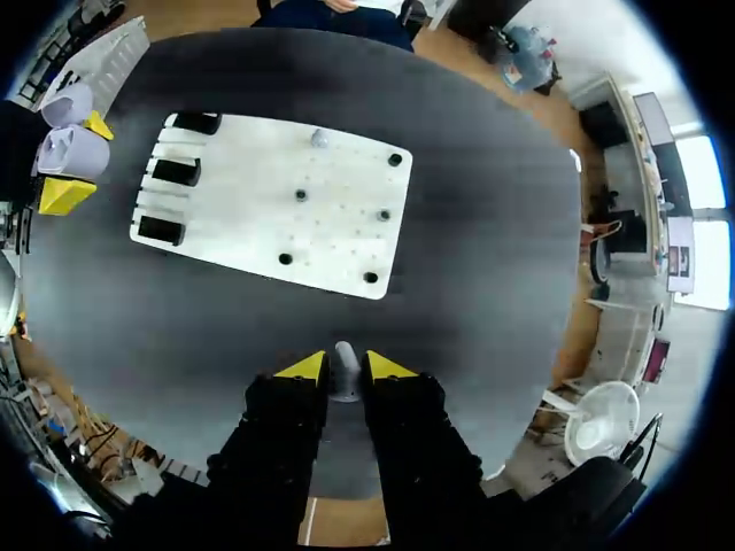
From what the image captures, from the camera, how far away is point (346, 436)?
24.4 centimetres

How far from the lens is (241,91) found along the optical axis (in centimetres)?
20.9

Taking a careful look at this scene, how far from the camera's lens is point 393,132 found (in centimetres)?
23.9

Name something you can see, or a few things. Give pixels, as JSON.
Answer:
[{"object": "small grey earbud", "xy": [346, 359]}]

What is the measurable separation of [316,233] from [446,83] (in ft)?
0.919

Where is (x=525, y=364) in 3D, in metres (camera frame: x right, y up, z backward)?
(0.265, -0.150, -0.287)

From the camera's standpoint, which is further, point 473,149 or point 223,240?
point 473,149

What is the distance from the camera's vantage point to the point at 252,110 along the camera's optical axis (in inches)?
8.40

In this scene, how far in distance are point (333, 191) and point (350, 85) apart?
0.472ft

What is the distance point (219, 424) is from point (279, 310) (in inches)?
6.99

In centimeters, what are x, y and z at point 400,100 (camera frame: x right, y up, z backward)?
(5.5, 20.2, -23.9)

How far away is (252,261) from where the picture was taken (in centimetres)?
21.5

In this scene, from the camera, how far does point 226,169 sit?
206 millimetres

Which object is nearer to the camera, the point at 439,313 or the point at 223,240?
the point at 223,240

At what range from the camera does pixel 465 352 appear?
26.4 centimetres

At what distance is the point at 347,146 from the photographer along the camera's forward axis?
22.5 cm

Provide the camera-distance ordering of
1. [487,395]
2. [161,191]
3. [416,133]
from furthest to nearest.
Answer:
1. [487,395]
2. [416,133]
3. [161,191]

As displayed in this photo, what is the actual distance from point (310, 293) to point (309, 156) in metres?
0.134
